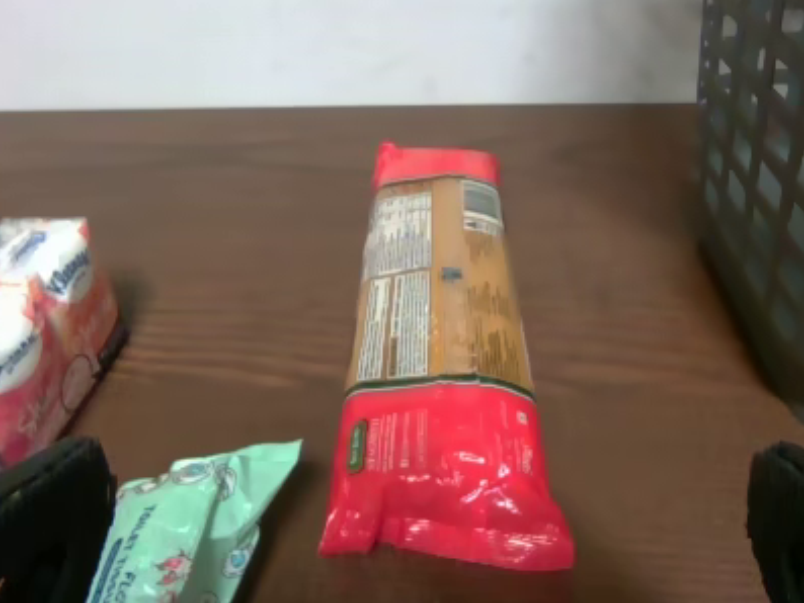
Question: Along the approach direction, how far is the red pasta package at (438,494) past the fingertips?
Answer: 4.2 inches

Question: Give me the in-plane correction for aiming the gripper at the mint packet at (183,533).
Answer: Left by 3.1 inches / down by 4.2 inches

Question: What would it take, sideways and vertically, for the arm to point at the red pasta package at (438,494)?
Answer: Right by 0.2 inches / down by 4.7 inches

Question: how far ahead of the gripper tips is the mint packet at (183,533) along its axis
Answer: 3.1 inches

